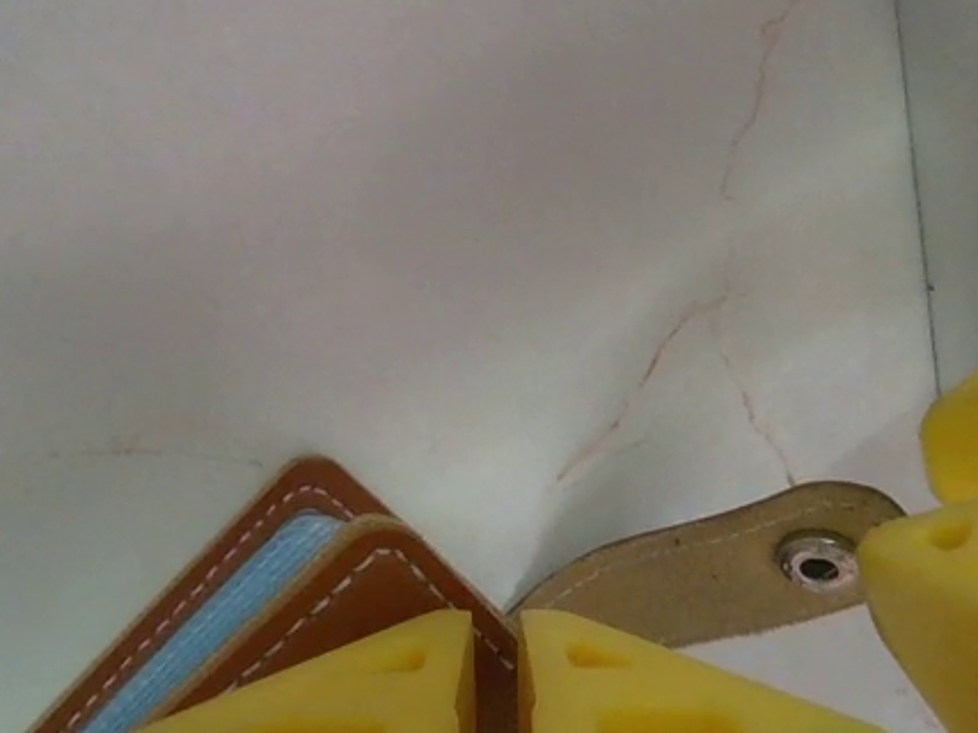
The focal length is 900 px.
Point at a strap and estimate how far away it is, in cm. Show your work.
Pixel: (711, 582)
Edge pixels: (697, 521), (732, 637)
Size in pixels = sqrt((732 - 697)^2 + (637 - 521)^2) = 121 px
True size: about 1.8 cm
Depth = focal length * true size / size in pixels = 900 * 1.8 / 121 = 13.4 cm
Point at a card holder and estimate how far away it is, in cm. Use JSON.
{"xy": [333, 562], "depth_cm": 9.4}
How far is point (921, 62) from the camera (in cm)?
15.9
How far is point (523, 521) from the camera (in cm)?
13.6
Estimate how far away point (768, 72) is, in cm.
15.1
